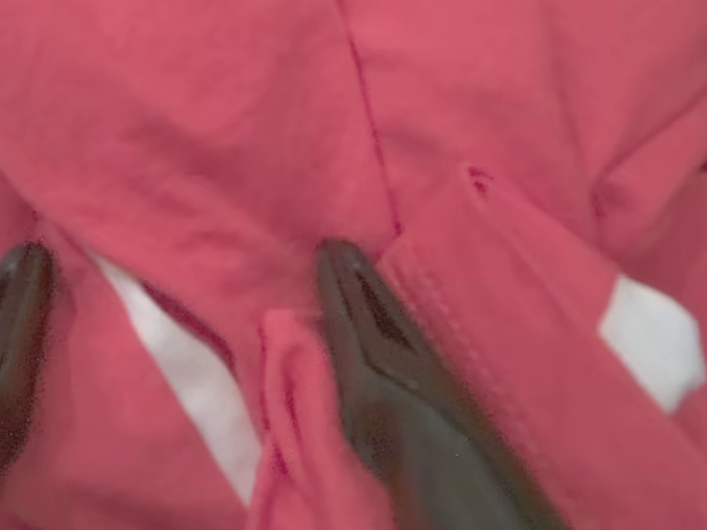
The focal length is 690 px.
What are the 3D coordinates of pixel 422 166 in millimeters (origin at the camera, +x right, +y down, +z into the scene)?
(10, -14, 104)

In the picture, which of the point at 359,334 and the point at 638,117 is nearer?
the point at 359,334

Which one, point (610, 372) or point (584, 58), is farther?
point (584, 58)

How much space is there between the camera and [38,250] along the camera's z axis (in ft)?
0.303

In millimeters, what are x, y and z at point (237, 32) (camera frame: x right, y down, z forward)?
(-16, -33, 94)

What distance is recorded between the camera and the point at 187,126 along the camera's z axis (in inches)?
3.61

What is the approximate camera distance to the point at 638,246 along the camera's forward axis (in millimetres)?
110

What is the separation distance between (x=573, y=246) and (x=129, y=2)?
0.068 metres

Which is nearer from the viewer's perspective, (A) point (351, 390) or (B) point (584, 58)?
(A) point (351, 390)

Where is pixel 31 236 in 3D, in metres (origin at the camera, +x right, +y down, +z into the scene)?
(-0.049, -0.004, 0.098)

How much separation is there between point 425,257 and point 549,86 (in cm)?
2.9

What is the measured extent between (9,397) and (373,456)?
4.5cm

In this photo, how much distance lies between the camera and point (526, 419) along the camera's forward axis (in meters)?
0.092

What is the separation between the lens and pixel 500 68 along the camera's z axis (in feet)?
0.334

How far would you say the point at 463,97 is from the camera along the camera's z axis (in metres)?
0.101

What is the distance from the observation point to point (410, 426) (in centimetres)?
8.0

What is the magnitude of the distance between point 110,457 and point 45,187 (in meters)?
0.038

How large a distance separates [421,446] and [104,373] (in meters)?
0.043

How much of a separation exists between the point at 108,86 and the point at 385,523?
2.63 inches

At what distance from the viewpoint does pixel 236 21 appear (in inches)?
3.71

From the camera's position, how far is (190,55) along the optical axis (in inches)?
3.63
